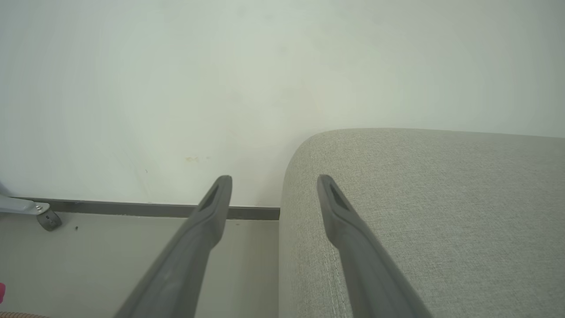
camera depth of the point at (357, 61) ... 390 millimetres
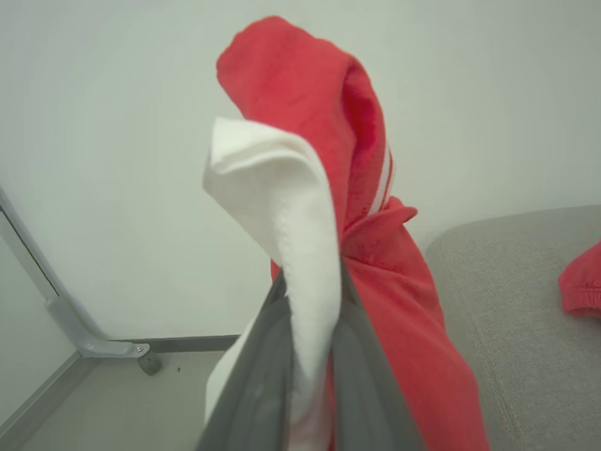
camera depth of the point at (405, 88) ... 461 millimetres
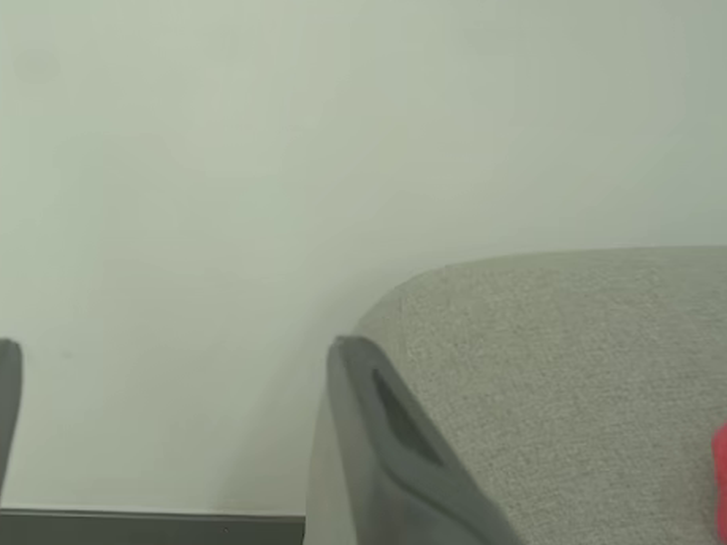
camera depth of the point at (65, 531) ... 635 millimetres
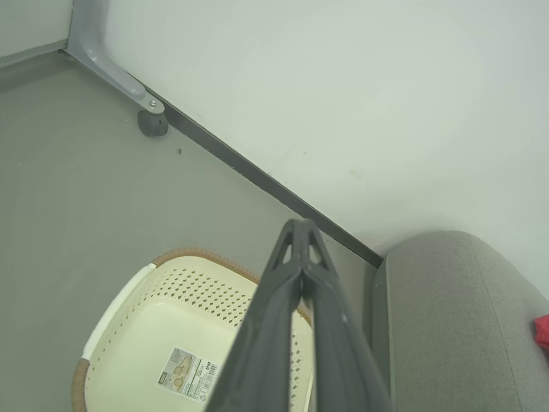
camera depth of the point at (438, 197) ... 644 millimetres
